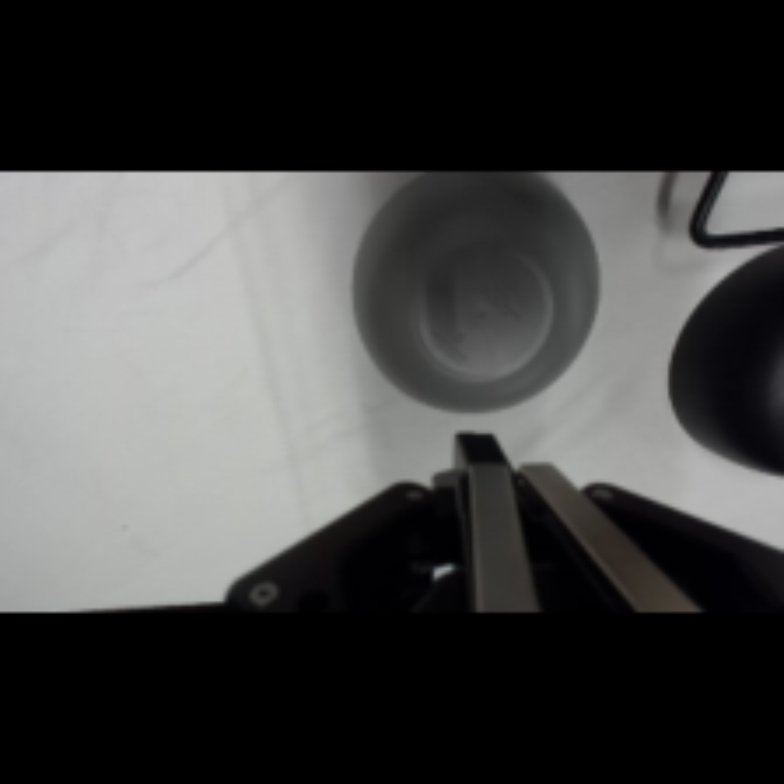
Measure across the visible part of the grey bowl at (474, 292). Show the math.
True span ~ 15.6 cm
Opposite edges: (355, 292), (596, 292)
Span in pixels = 596 - 355 = 241 px
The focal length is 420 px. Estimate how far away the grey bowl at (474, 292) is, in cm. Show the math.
Depth = focal length * true span / span in pixels = 420 * 15.6 / 241 = 27.2 cm
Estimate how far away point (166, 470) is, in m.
0.38
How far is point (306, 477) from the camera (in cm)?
37.9
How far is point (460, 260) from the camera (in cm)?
24.6
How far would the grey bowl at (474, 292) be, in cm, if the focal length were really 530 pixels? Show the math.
Depth = focal length * true span / span in pixels = 530 * 15.6 / 241 = 34.3 cm
